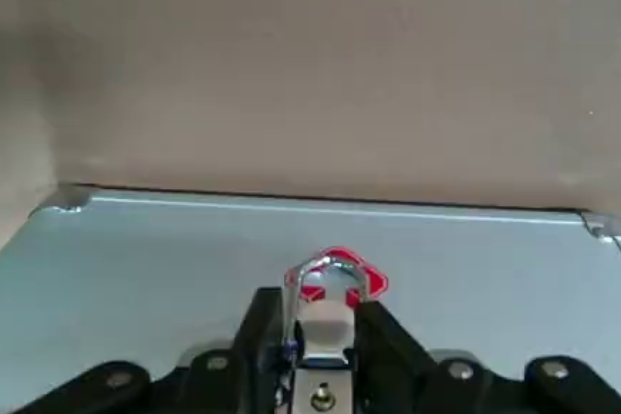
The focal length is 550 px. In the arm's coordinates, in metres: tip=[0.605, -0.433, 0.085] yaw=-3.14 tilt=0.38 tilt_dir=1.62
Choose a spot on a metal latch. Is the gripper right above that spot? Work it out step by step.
Metal latch: pixel (323, 396)
Where the gripper would land: (327, 319)
Gap right in the image ≈ 0.000 m
Gap up in the image ≈ -0.003 m
Image right, in the arm's axes = (cos(yaw), sin(yaw)) = (cos(-3.14), sin(-3.14)) = (-1.000, -0.002)
Image up, in the arm's axes = (-sin(yaw), cos(yaw)) = (0.002, -1.000)
Move = gap right × image right + gap up × image up = 0.000 × (-1.000, -0.002) + (-0.003) × (0.002, -1.000) = (0.000, 0.003) m
New position = tip + move = (0.605, -0.433) + (0.000, 0.003) = (0.605, -0.430) m
Distance to move = √(0.000² + 0.003²) = 0.003 m
Lined up (within 0.02 m)? 0.003 < 0.02, so yes
